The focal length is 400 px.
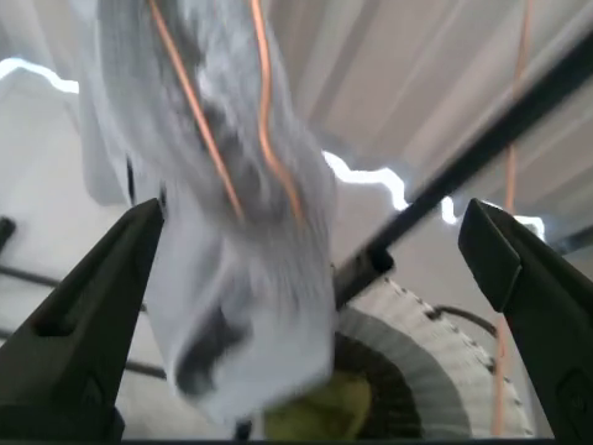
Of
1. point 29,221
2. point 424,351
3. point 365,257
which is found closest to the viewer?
point 365,257

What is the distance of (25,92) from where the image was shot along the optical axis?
1.182 meters

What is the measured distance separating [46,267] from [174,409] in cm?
48.3

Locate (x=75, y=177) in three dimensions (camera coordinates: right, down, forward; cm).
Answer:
(-62.6, -12.9, 111.0)

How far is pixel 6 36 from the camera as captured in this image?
111.5 cm

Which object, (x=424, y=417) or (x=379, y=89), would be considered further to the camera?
(x=379, y=89)

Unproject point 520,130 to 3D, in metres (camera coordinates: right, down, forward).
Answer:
(0.139, -0.057, 0.251)

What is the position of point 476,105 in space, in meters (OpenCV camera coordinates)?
(0.476, -0.309, 1.069)

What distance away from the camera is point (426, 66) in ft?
3.349

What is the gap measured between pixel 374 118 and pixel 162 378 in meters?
0.918

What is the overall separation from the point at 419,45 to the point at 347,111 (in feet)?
0.914

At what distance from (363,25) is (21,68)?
105.2 cm

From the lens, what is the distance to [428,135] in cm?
122.8

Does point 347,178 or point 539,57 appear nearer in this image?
point 539,57

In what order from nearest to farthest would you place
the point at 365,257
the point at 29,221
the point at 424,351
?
the point at 365,257, the point at 424,351, the point at 29,221

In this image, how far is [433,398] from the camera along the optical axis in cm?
86.0

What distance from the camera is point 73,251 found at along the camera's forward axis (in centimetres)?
102.6

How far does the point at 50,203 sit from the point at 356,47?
903 mm

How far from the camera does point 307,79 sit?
1.062 meters

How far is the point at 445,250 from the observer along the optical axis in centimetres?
139.1

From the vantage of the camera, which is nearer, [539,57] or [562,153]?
[539,57]

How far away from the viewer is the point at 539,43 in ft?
2.938

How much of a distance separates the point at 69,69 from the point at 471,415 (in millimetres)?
1377
